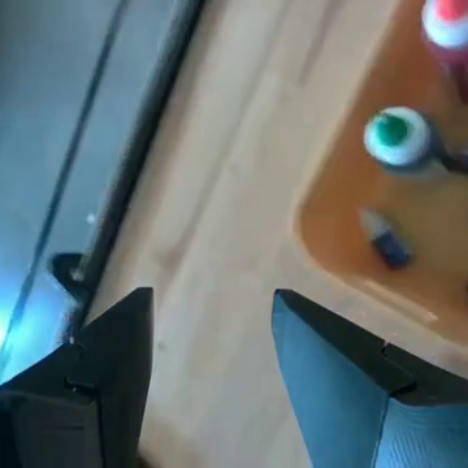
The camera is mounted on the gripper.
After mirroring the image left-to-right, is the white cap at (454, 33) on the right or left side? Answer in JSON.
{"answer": "left"}
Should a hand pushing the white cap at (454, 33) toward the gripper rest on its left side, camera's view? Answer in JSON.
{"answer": "no"}
